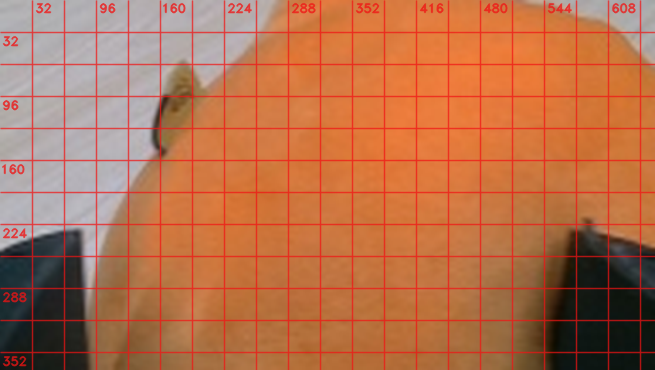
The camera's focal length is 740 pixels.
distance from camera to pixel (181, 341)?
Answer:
Around 9.2 cm.
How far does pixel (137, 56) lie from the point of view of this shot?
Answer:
Its depth is about 27.1 cm.
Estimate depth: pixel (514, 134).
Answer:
The depth is 10.4 cm.
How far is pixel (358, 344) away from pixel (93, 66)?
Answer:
It comes to 20.6 cm.
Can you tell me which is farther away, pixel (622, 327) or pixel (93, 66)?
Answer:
The more distant is pixel (93, 66).
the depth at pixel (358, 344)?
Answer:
Roughly 9.3 cm.
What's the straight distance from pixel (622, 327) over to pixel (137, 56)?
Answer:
22.2 cm
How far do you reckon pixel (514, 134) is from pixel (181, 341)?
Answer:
Roughly 5.3 cm.
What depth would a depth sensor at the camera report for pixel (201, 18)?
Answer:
Pixel (201, 18) sits about 28.5 cm away.
